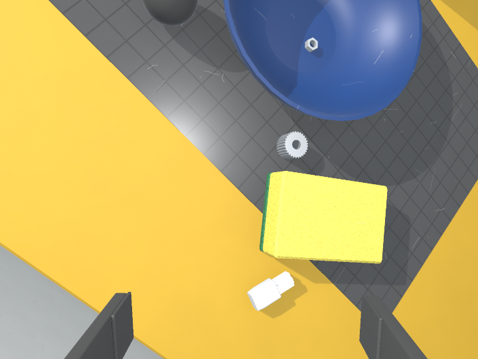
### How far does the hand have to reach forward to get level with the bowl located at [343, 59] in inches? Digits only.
6.8

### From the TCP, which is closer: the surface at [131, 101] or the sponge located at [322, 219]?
sponge located at [322, 219]

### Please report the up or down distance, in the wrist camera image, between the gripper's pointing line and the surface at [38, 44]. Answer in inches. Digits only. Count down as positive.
-5.6

